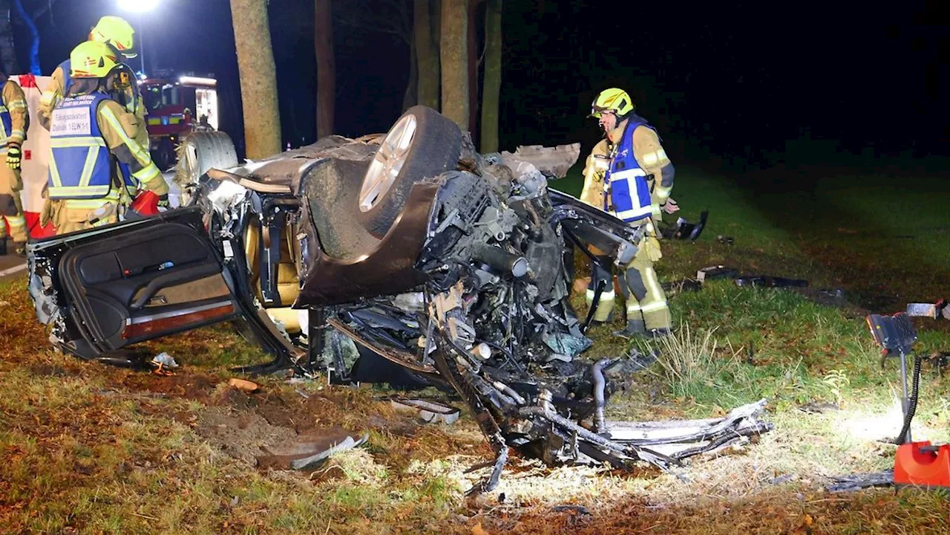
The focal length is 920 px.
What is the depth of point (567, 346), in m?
5.37
